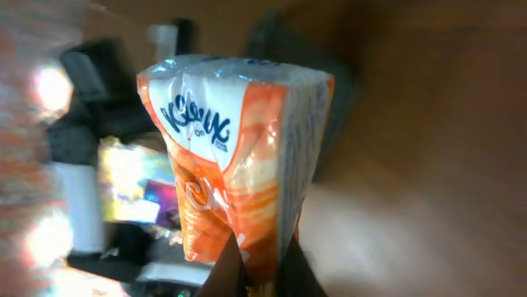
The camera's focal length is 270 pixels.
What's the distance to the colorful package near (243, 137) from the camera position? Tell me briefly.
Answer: 67 millimeters, roughly.
